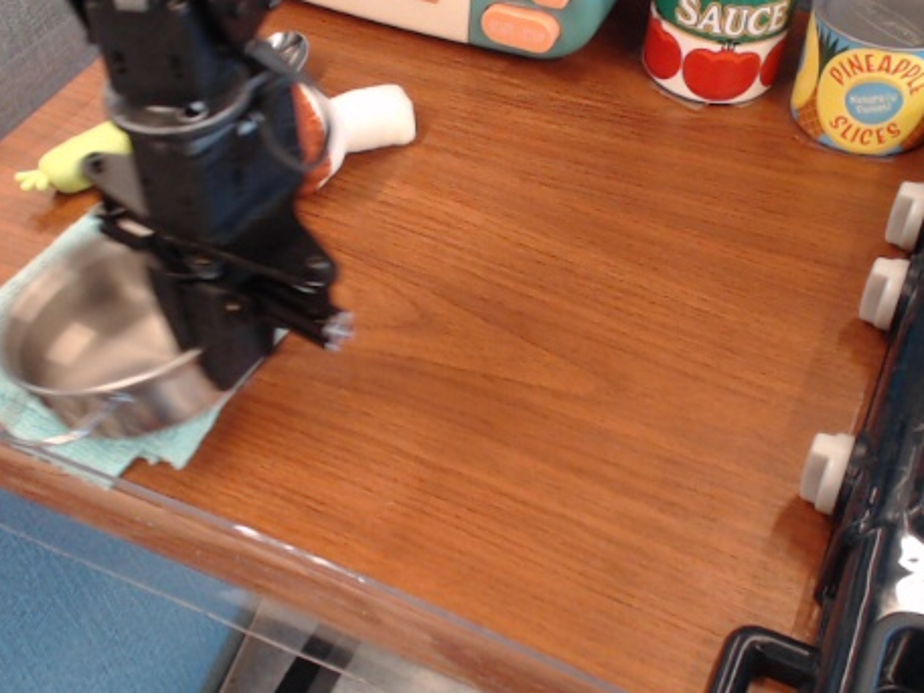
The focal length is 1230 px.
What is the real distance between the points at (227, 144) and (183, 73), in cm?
3.0
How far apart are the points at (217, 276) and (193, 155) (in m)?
0.05
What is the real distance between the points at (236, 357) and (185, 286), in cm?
2.8
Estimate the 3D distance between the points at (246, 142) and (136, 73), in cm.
4.0
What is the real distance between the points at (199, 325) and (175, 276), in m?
0.03
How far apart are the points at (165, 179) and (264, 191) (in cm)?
3.2
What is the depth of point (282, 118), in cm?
37.0
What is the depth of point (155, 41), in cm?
32.3
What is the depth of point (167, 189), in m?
0.36
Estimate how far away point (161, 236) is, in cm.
39.2
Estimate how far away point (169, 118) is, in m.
0.34
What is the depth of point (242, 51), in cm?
33.4
